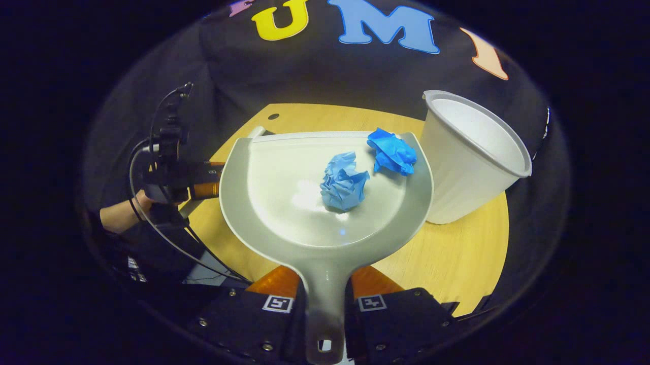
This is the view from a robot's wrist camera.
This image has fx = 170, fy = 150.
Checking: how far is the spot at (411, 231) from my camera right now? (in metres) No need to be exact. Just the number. 0.12
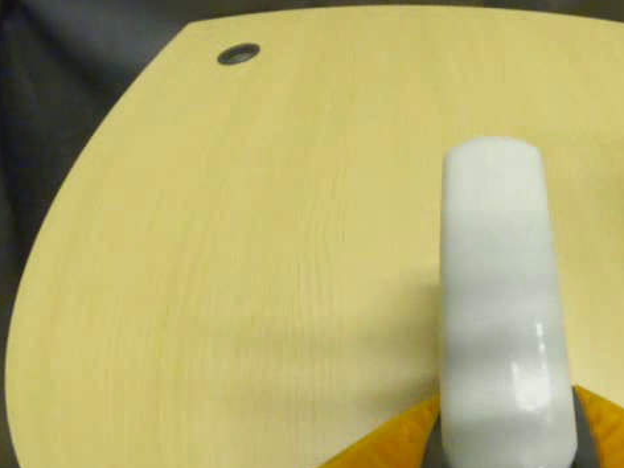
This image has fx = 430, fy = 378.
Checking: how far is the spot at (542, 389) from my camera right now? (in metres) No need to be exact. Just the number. 0.10
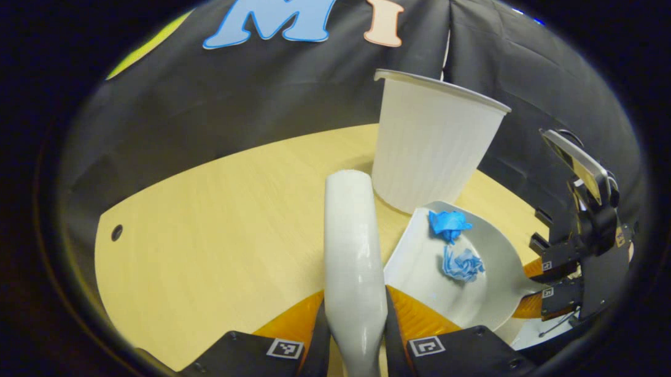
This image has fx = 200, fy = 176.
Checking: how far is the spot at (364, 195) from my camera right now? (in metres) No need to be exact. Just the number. 0.15
